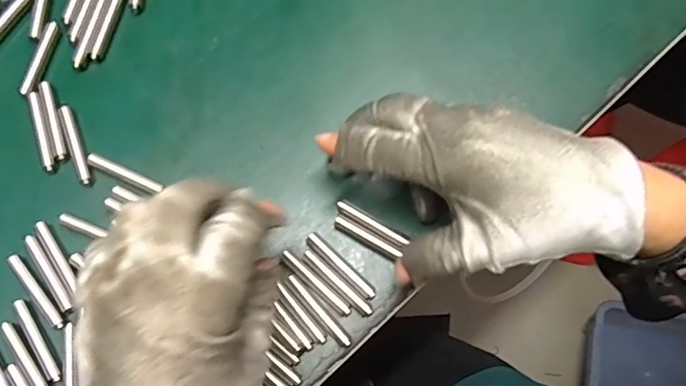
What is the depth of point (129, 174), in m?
0.292
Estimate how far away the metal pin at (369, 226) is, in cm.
29.0
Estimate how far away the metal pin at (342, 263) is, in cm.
28.6
